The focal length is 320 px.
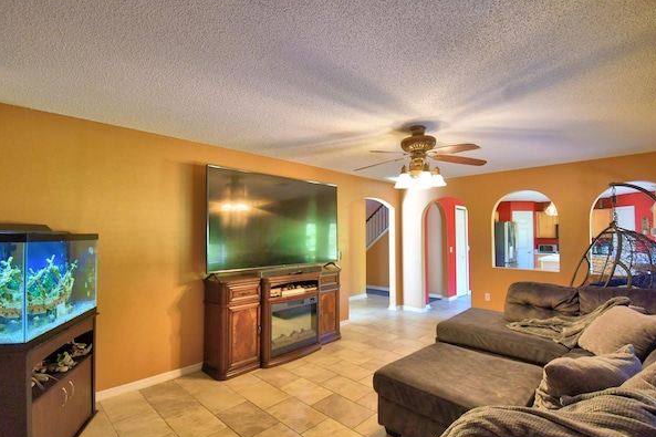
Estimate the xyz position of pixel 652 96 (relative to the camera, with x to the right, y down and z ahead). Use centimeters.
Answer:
(237, -89, 229)

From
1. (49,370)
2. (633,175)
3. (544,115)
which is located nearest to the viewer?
(49,370)

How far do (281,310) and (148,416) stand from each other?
61.0 inches

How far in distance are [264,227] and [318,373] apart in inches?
67.5

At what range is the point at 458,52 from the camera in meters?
1.75

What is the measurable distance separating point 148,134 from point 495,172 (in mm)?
4828

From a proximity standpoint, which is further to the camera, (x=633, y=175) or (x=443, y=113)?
(x=633, y=175)

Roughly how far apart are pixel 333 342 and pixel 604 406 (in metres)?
3.45

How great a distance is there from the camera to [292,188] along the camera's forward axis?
13.2ft

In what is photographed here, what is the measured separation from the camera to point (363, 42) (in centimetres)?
168

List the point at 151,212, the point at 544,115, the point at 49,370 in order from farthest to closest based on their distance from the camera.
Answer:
the point at 151,212
the point at 544,115
the point at 49,370

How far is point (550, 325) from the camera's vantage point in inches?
118

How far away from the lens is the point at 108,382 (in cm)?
286

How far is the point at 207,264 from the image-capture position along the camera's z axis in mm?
3269

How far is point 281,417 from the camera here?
8.15ft

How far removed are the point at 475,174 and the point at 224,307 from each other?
437 centimetres

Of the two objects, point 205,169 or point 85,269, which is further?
point 205,169

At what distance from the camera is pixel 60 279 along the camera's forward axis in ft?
7.04

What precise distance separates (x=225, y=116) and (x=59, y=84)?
3.57 ft

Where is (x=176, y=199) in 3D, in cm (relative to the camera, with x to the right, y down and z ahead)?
(-158, -19, 333)

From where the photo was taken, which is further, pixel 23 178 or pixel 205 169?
pixel 205 169

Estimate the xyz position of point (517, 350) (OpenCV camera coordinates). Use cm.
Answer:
(168, 117, 276)

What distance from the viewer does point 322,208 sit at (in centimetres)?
440
